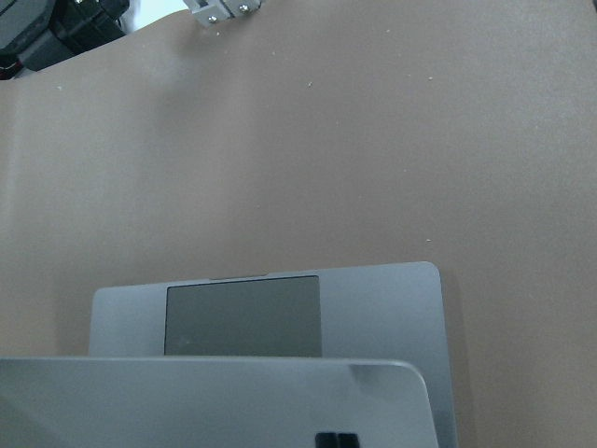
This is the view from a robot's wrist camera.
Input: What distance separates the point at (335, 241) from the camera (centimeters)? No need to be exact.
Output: 33 centimeters
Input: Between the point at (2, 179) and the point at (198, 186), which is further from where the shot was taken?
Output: The point at (2, 179)
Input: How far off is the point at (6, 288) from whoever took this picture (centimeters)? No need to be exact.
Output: 45 centimeters
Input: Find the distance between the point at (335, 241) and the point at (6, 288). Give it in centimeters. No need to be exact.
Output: 36 centimeters
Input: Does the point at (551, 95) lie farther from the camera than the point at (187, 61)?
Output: Nope
